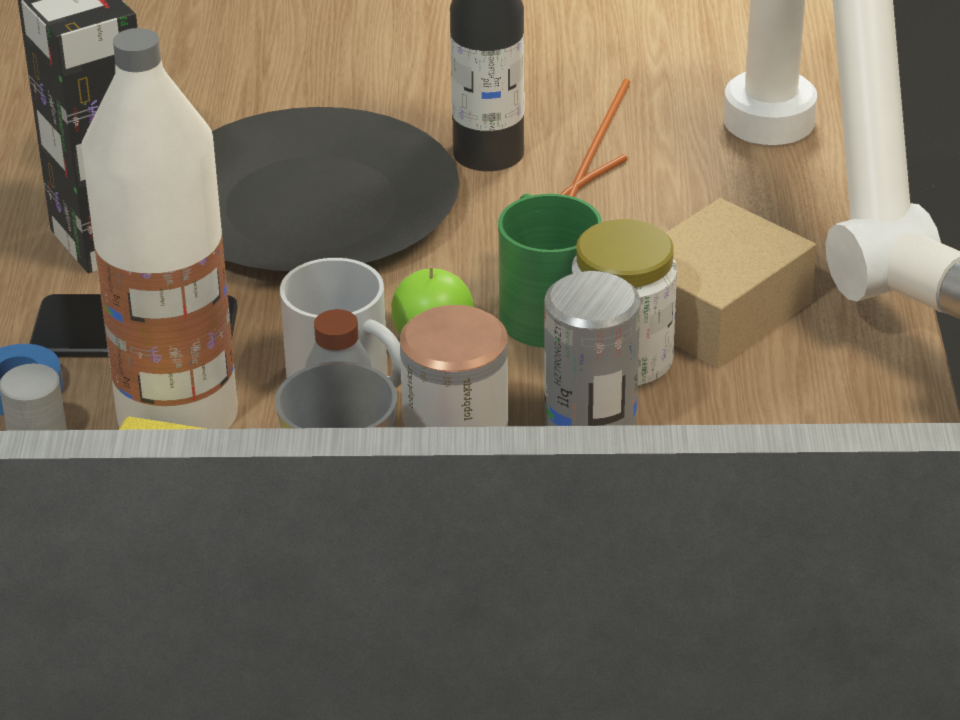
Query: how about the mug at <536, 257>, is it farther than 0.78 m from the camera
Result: Yep
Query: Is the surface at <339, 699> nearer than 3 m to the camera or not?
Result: Yep
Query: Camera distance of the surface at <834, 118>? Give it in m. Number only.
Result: 2.11
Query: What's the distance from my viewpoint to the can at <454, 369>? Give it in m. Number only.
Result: 1.66
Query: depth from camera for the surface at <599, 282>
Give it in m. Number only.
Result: 1.71
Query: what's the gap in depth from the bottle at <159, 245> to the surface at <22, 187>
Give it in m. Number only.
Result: 0.38
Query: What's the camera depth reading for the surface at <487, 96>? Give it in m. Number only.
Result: 2.01
